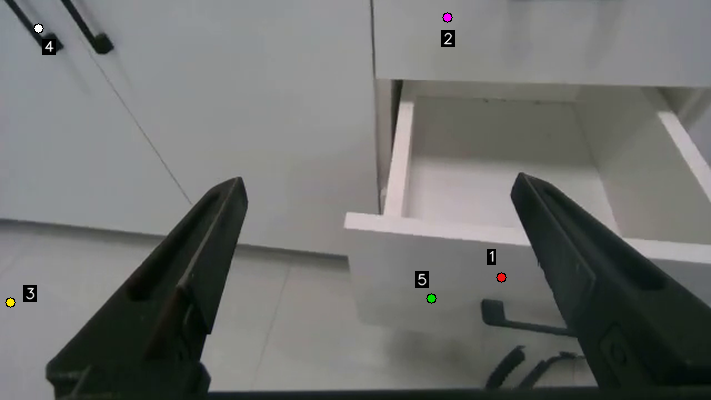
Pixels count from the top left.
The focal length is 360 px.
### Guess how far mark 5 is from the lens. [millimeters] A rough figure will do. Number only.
340

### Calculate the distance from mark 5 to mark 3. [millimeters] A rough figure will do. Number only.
1030

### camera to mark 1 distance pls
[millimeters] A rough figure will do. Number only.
291

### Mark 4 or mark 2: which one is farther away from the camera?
mark 4

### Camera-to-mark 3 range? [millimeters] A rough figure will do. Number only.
842

